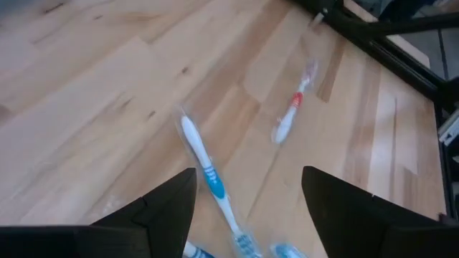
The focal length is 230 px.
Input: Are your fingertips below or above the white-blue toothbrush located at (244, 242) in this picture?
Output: In the picture, the fingertips are above the white-blue toothbrush located at (244, 242).
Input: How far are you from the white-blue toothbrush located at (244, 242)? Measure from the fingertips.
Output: It measures 4.8 in.
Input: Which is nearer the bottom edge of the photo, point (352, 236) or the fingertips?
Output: Point (352, 236) is nearer the bottom of the photo than the fingertips.
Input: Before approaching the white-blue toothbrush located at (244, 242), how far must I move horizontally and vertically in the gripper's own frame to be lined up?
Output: Go 0.1 in right and 4.2 in down.
